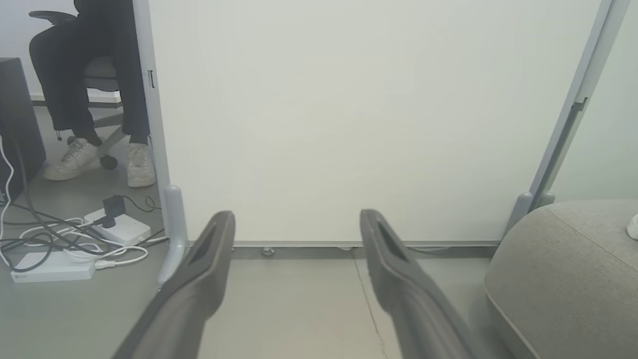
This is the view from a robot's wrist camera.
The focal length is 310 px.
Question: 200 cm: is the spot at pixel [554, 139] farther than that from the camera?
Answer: no

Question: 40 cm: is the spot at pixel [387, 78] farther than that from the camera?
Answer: yes

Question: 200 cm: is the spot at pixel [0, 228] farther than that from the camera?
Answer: no

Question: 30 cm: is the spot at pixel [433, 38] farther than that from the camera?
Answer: yes

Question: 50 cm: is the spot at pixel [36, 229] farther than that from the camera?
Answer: yes

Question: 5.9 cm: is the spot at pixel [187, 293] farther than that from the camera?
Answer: yes

